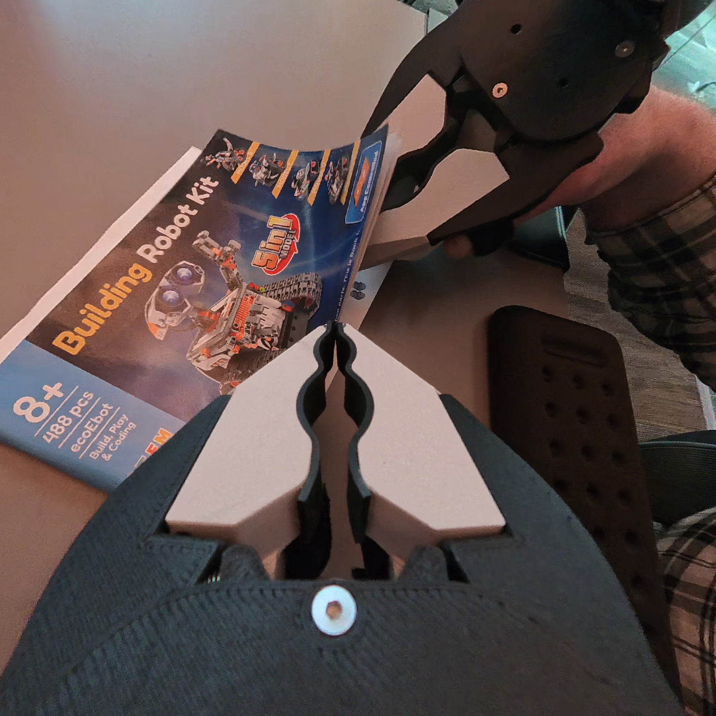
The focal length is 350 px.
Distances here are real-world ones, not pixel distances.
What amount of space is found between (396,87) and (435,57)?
1.9 cm

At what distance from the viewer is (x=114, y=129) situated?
0.618ft

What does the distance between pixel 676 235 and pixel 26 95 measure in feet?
1.252

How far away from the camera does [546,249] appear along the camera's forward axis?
276 millimetres

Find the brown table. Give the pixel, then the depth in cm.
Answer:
(51, 79), 18.4 cm

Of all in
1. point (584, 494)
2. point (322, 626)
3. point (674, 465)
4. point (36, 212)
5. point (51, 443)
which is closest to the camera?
point (322, 626)

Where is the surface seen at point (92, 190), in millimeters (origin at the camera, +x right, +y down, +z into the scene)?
(-136, -85, 174)

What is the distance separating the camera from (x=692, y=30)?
2709mm

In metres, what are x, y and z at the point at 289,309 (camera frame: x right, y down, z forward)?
(-0.036, -0.025, 0.181)

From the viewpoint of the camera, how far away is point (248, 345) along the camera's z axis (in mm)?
174

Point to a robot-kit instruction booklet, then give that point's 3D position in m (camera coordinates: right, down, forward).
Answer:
(188,308), at (-0.085, -0.025, 0.171)

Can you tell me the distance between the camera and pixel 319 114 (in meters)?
0.244

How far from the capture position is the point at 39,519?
0.423 ft

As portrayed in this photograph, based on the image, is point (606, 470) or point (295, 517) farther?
point (606, 470)

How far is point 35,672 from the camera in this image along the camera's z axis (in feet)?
0.142

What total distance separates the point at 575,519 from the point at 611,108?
0.516 ft

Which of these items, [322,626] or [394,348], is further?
[394,348]

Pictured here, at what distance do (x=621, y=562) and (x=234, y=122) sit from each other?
13.14 inches

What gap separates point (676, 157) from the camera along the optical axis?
8.00 inches
